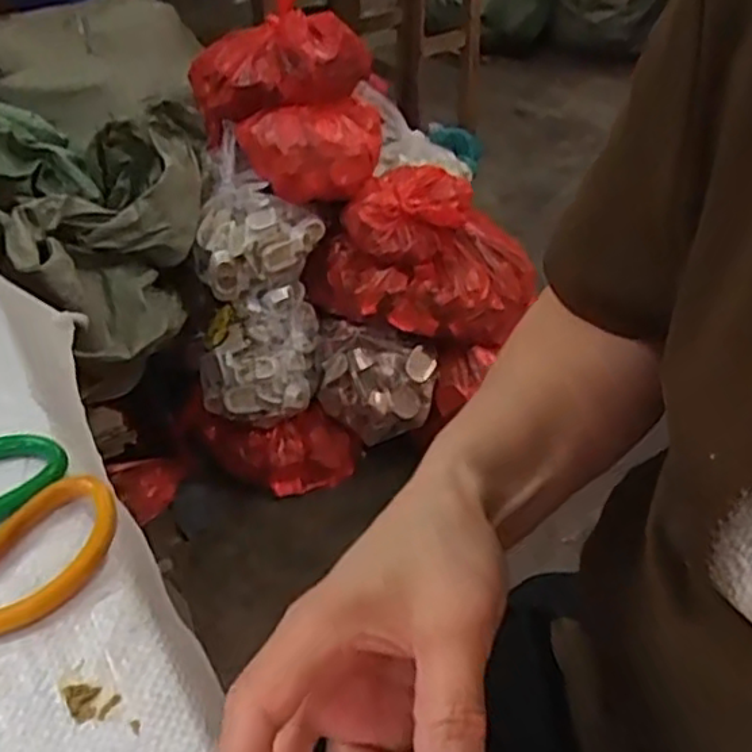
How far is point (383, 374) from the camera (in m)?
1.192
